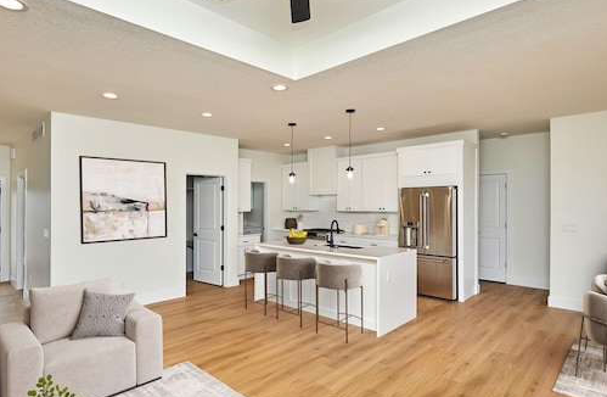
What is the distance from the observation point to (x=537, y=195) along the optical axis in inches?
243

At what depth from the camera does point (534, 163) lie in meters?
6.17

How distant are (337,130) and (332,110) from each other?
52.8 inches

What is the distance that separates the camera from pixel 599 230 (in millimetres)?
4878

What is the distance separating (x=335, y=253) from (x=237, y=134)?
9.30 feet

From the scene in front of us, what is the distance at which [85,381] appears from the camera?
8.29 feet

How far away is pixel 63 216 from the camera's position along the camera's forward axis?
4490 mm

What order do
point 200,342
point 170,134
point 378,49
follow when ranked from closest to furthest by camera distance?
1. point 378,49
2. point 200,342
3. point 170,134

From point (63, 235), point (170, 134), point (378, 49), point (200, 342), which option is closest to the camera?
point (378, 49)

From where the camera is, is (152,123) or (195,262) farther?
(195,262)

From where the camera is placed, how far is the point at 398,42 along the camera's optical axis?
2692 millimetres

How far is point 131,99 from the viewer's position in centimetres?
398

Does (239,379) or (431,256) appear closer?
(239,379)

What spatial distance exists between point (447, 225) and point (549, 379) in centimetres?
274

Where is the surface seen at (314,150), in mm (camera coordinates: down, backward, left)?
(-996, -7605, -215)

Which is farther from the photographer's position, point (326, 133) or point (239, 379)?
point (326, 133)

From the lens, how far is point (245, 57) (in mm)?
2992

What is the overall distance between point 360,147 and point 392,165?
3.66 feet

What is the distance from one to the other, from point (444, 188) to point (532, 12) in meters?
3.50

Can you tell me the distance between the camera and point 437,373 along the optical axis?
125 inches

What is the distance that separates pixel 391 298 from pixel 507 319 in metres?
1.67

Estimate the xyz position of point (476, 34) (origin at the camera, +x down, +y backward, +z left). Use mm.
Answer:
(-1127, -2589, -1186)

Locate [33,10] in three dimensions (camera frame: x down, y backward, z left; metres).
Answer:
(-1.12, -2.14, 1.62)
